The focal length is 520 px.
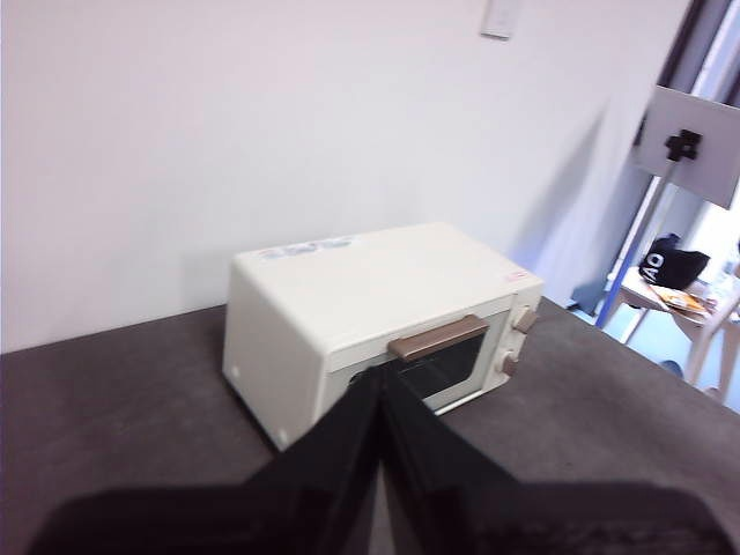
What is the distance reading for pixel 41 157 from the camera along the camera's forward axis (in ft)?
2.002

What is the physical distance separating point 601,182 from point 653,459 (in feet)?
3.210

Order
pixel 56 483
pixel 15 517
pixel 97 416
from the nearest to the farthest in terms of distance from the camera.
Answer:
1. pixel 15 517
2. pixel 56 483
3. pixel 97 416

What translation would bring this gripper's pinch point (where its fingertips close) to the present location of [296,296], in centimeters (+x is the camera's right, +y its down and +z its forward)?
(-8.9, -1.0, 43.5)

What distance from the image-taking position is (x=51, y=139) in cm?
60.7

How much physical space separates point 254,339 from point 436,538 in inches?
21.84

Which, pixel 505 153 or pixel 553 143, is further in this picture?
pixel 553 143

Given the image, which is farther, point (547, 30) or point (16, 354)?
point (547, 30)

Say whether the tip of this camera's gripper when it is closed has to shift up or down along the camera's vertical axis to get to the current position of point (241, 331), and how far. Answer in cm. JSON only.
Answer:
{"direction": "down", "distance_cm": 3.3}

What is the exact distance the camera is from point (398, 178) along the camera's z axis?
0.990 meters

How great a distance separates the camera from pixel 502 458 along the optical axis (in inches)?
27.18

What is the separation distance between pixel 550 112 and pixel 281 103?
69.1cm

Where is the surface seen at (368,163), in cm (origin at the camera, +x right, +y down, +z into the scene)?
(-1.9, -20.2, 92.4)

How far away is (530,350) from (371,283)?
1.420 ft

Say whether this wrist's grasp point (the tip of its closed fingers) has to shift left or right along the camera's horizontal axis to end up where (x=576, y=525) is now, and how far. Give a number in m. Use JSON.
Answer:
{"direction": "right", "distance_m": 0.018}

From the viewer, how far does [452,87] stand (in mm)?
957

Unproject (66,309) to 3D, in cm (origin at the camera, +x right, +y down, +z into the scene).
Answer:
(-42.8, 4.3, 72.3)

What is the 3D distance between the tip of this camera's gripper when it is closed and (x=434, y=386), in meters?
0.553

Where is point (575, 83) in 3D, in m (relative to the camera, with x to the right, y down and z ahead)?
(0.442, -0.439, 1.190)

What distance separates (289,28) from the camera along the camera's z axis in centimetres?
71.4

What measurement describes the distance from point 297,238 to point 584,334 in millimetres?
571

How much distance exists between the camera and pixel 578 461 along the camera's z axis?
2.332 ft

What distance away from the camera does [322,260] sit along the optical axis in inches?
24.96

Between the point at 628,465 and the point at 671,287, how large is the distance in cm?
149.9

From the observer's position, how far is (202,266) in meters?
0.823

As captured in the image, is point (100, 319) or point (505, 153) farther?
point (505, 153)

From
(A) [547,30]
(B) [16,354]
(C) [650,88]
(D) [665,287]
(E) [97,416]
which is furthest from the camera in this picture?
(D) [665,287]
